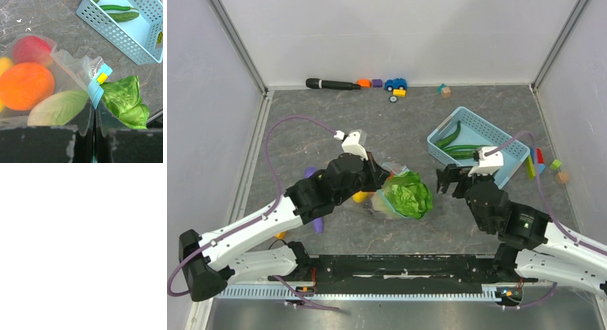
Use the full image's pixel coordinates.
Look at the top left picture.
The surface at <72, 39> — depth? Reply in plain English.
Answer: The distance between the lens and the surface at <72, 39> is 0.390 meters.
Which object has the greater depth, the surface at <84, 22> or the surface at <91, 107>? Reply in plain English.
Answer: Out of the surface at <84, 22> and the surface at <91, 107>, the one further from the camera is the surface at <84, 22>.
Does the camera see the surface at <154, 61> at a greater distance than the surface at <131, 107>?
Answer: Yes.
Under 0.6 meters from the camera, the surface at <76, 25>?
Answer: Yes.
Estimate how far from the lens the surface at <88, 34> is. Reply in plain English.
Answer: The surface at <88, 34> appears at a camera distance of 0.415 meters.
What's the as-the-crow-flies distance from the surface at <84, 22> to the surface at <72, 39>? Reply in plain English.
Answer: The actual distance between the surface at <84, 22> and the surface at <72, 39> is close to 0.067 meters.
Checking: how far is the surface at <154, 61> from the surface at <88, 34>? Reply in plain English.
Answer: The 3D distance between the surface at <154, 61> and the surface at <88, 34> comes to 0.219 meters.
